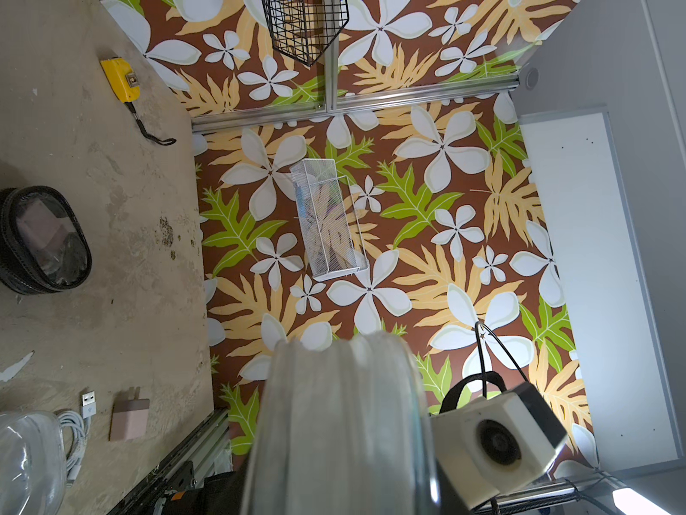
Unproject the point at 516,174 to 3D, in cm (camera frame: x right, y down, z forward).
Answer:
(50.1, -22.5, 84.3)

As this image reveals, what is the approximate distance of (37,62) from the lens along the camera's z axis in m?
0.333

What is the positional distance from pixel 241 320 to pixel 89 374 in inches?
16.57

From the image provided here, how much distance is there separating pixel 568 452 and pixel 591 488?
0.236ft

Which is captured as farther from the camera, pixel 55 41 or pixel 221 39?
pixel 221 39

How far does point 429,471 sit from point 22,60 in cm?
52.1

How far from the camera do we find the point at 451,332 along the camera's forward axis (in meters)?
0.770

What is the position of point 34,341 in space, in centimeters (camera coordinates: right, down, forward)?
(-32.0, 8.1, 29.1)

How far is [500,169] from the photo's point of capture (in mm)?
843

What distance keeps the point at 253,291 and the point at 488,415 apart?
0.704m

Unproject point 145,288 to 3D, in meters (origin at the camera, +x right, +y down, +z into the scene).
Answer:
(-0.333, 0.048, 0.478)

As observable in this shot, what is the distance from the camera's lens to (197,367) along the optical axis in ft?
2.042

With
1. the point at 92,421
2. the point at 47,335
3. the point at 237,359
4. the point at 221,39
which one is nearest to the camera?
the point at 47,335

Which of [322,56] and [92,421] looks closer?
[92,421]

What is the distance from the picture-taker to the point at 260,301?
777 millimetres

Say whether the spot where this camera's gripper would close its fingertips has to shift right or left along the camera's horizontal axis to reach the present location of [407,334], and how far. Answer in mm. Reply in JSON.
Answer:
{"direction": "right", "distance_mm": 170}

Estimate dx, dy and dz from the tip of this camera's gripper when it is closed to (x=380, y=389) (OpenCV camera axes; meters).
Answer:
(0.011, -0.021, -0.029)

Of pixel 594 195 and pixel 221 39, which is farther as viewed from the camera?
pixel 594 195

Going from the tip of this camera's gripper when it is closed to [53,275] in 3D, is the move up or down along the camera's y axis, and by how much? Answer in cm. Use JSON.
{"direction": "up", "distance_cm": 3.2}

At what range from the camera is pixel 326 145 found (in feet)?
2.746

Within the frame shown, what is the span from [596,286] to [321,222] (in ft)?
2.568

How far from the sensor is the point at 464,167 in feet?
2.752

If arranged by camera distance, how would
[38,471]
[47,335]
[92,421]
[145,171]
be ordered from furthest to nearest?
[145,171] → [92,421] → [47,335] → [38,471]

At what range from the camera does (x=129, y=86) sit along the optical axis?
1.539 ft

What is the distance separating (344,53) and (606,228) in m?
0.853

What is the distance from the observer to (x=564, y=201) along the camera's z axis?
2.770 ft

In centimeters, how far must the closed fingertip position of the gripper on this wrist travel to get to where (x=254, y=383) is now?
74.0
